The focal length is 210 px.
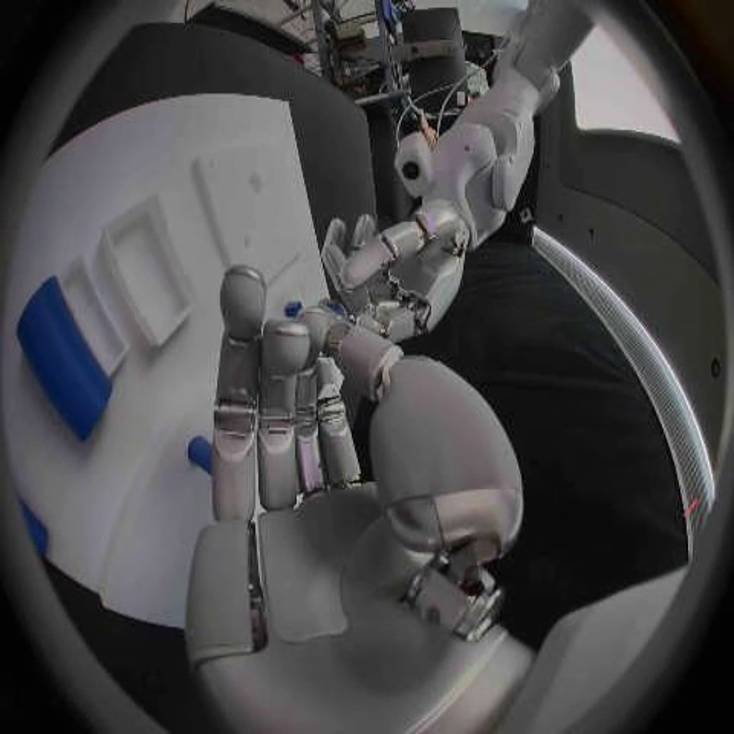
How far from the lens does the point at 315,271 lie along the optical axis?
0.953 feet

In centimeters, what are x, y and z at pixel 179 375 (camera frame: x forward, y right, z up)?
(11.5, -13.2, -0.4)

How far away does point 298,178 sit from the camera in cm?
22.0

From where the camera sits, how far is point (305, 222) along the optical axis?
0.249 metres

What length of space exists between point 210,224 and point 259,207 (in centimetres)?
5.8

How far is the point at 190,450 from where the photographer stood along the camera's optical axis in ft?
0.379

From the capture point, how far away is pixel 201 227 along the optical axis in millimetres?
115

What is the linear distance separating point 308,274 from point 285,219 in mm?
73

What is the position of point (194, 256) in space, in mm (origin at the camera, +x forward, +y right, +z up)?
(116, -125, 67)

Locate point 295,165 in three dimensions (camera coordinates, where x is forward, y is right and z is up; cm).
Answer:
(20.9, -8.6, 20.7)

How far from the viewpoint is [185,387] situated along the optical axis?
12.0cm

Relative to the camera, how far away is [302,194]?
23.3 centimetres

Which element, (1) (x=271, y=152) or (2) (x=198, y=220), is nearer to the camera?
(2) (x=198, y=220)

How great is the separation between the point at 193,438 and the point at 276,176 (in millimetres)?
219

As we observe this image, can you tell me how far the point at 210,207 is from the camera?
0.117 metres

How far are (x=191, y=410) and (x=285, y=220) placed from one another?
0.186 meters

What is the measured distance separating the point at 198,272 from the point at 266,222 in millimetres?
88

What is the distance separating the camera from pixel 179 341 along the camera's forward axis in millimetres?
114

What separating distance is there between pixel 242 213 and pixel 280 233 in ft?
0.192
